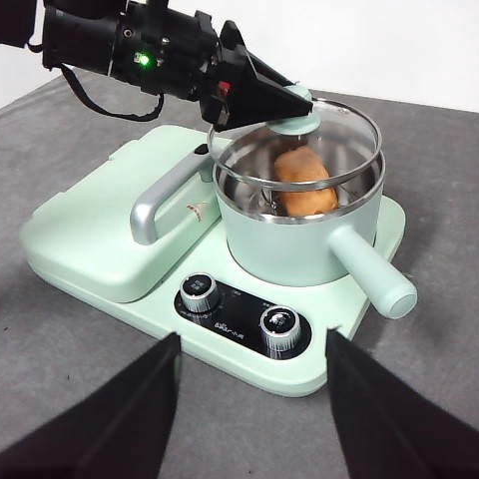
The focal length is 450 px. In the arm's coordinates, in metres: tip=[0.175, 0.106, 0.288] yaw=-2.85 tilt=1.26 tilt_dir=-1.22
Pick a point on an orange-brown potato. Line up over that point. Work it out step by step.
Orange-brown potato: at (302, 175)
Where the gripper would land: below the picture
Error right in the picture ≈ 0.028 m
Error up in the picture ≈ 0.271 m
Picture right, in the arm's axes = (cos(yaw), sin(yaw)) = (cos(-2.85), sin(-2.85)) = (-0.958, -0.287)
Picture up, in the arm's axes = (-sin(yaw), cos(yaw)) = (0.287, -0.958)
Move = error right · picture right + error up · picture up = 0.028 · (-0.958, -0.287) + 0.271 · (0.287, -0.958) = (0.051, -0.268) m
Target = tip + move = (0.175, 0.106) + (0.051, -0.268) = (0.226, -0.162) m
Distance to move = √(0.051² + (-0.268)²) = 0.273 m
Lined up before moving (within 0.02 m)? 0.273 ≥ 0.02, so no
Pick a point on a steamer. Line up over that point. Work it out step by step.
Steamer: at (297, 239)
Where the gripper would land: below the picture
Error right in the picture ≈ 0.017 m
Error up in the picture ≈ 0.208 m
Picture right, in the arm's axes = (cos(yaw), sin(yaw)) = (cos(-2.85), sin(-2.85)) = (-0.958, -0.287)
Picture up, in the arm's axes = (-sin(yaw), cos(yaw)) = (0.287, -0.958)
Move = error right · picture right + error up · picture up = 0.017 · (-0.958, -0.287) + 0.208 · (0.287, -0.958) = (0.043, -0.204) m
Target = tip + move = (0.175, 0.106) + (0.043, -0.204) = (0.218, -0.098) m
Distance to move = √(0.043² + (-0.204)²) = 0.208 m
Lined up before moving (within 0.02 m)? 0.208 ≥ 0.02, so no
